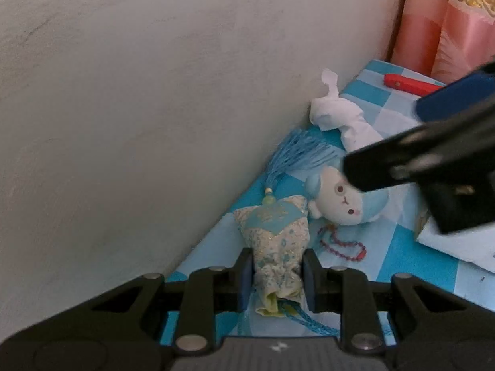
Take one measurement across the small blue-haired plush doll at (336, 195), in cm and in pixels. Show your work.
True span ≈ 5.3 cm
Endpoints: (307, 178), (375, 218)
Apparent span = √((375 - 307)² + (218 - 178)²) = 79 px
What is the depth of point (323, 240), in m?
0.19
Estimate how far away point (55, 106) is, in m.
0.07
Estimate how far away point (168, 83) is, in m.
0.11
